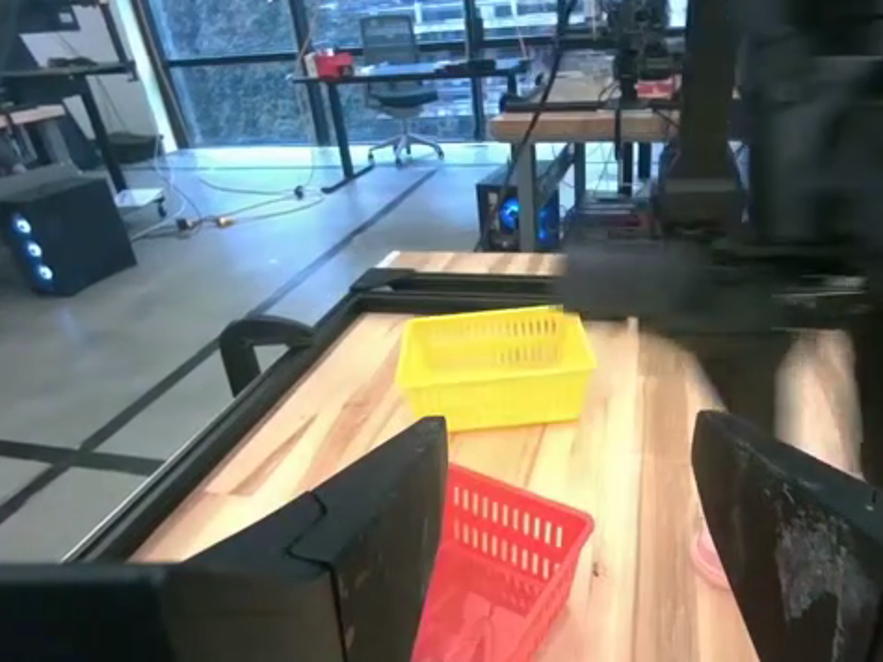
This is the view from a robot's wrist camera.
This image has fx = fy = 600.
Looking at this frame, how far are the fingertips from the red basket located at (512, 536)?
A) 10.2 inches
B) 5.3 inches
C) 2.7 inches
A)
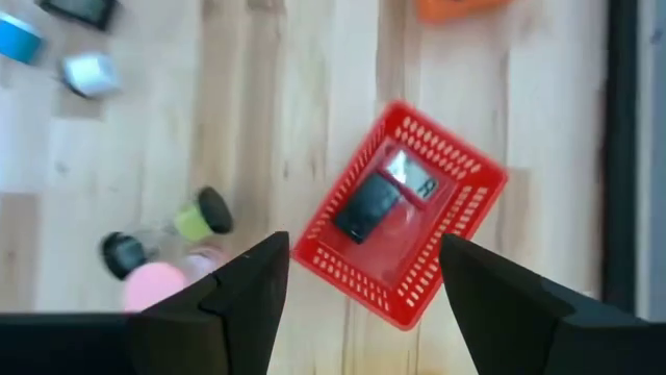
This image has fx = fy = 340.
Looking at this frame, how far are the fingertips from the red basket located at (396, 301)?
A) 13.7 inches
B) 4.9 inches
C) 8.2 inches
C)
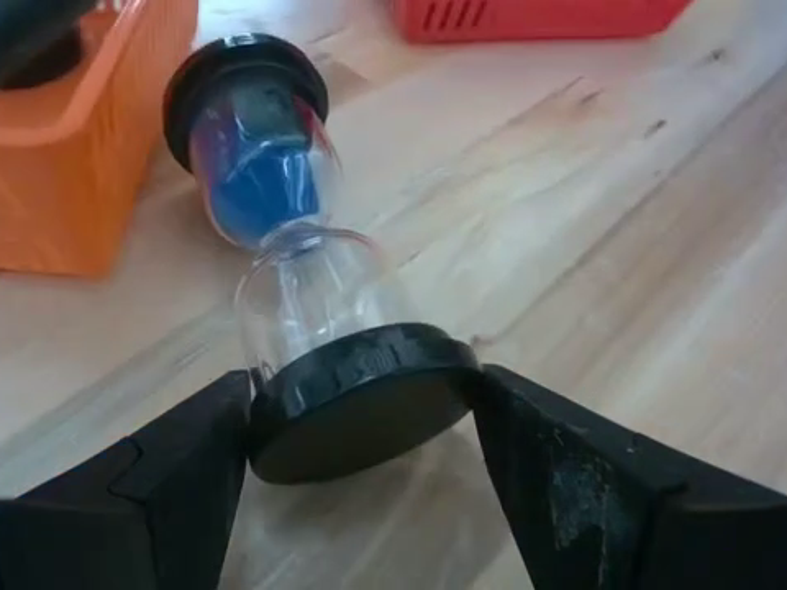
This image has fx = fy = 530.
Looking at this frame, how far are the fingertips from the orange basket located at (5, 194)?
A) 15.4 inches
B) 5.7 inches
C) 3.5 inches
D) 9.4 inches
C)
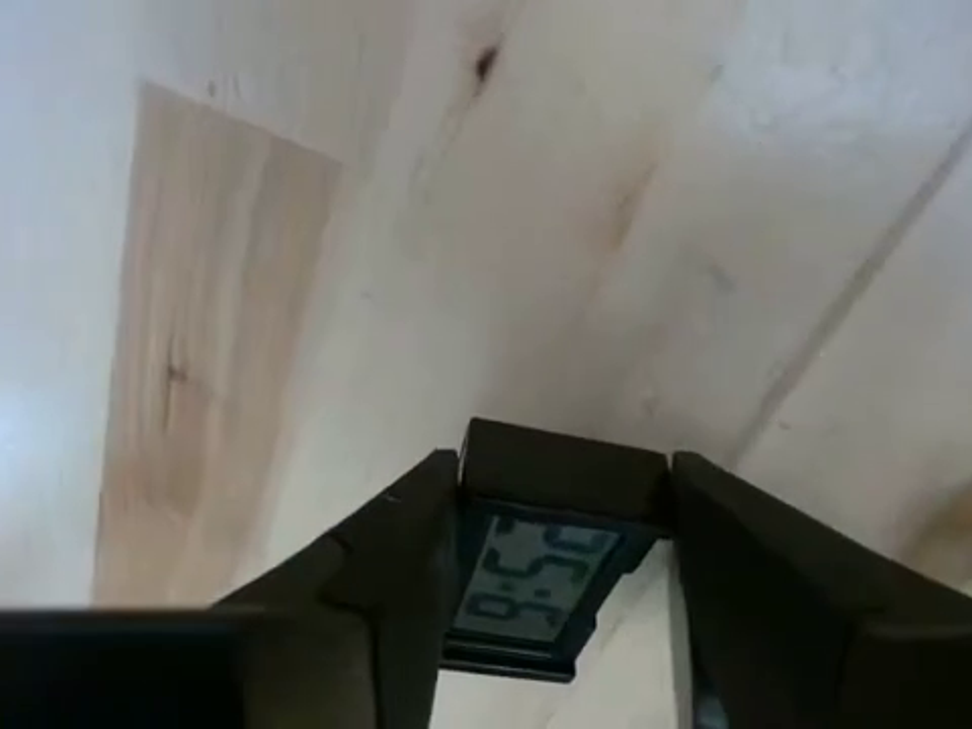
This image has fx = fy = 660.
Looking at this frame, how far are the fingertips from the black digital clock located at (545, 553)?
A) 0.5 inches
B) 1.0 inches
A)
